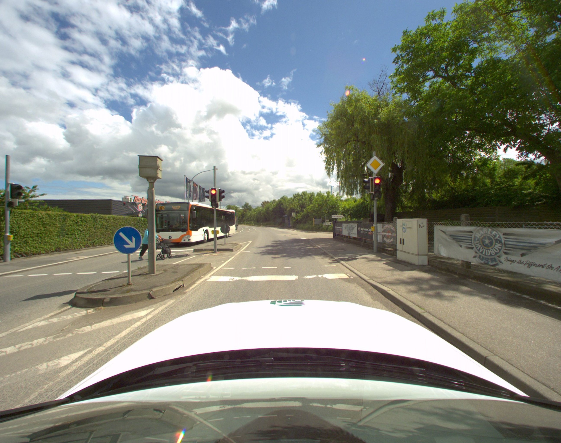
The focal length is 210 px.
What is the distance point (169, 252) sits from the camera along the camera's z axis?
29.8 feet

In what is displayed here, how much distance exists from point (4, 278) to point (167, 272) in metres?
5.15

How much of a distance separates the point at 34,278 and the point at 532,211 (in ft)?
72.6

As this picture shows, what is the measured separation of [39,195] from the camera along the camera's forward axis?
61.4ft

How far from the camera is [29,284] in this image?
5487mm

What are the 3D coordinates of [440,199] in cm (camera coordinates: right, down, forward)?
(1452, -189, 1947)

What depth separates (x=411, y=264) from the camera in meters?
6.25

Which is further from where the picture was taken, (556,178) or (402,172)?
(402,172)

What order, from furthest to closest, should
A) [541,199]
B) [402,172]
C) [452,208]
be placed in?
[402,172], [452,208], [541,199]

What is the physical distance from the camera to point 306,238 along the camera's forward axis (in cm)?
1930

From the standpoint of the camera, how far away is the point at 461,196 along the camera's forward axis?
17240 millimetres

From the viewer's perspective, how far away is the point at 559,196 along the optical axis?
10.6 meters

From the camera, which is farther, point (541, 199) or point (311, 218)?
point (311, 218)

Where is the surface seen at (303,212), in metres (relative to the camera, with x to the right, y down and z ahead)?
(4.10, -1.74, 46.23)

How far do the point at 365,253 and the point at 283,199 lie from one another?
181ft

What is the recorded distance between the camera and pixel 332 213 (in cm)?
3543

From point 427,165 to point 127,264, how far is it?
17.1m

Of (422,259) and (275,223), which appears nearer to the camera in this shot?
(422,259)

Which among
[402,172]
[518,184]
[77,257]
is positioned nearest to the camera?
[77,257]

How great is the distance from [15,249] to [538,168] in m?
26.8

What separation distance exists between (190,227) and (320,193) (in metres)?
25.9

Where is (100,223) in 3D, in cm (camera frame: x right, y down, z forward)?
(-1153, 20, 1315)

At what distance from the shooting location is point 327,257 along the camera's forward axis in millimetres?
8529
